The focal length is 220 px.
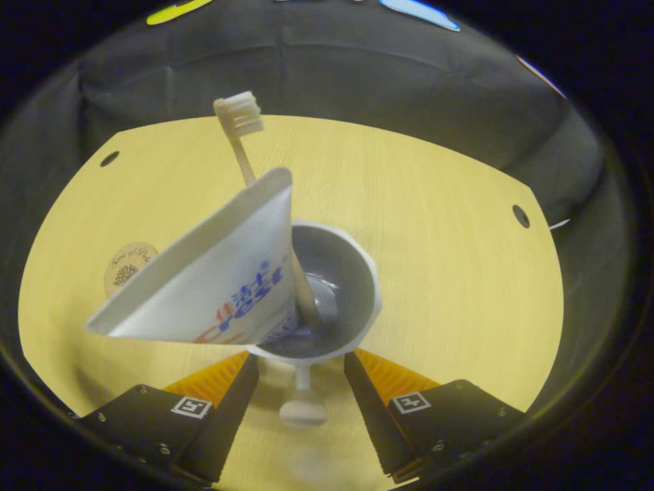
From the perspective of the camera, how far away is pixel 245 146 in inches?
11.63

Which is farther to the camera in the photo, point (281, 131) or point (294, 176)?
point (281, 131)

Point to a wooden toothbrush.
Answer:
(238, 116)

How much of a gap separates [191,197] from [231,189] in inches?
2.20

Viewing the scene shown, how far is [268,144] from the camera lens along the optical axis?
30.3 cm

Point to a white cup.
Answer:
[364,321]

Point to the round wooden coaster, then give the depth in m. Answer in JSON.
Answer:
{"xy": [129, 266], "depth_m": 0.172}

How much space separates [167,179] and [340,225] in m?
0.259

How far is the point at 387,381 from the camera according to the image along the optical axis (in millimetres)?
93

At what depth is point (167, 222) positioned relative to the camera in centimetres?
21.0

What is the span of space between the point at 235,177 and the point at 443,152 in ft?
1.251

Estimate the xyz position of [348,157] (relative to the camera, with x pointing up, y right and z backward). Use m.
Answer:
(0.149, 0.035, -0.303)

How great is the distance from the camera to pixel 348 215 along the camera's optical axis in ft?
0.812

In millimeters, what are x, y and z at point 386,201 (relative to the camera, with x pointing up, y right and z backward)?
(63, 76, -265)

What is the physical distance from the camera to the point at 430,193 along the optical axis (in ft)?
0.934

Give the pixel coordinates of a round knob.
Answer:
(302,411)

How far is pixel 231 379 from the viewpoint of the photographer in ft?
0.294

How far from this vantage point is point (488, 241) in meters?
0.256

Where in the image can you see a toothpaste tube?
[211, 283]

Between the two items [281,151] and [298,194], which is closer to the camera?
[298,194]

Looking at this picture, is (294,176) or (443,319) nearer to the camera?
(443,319)

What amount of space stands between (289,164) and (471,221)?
0.904 ft
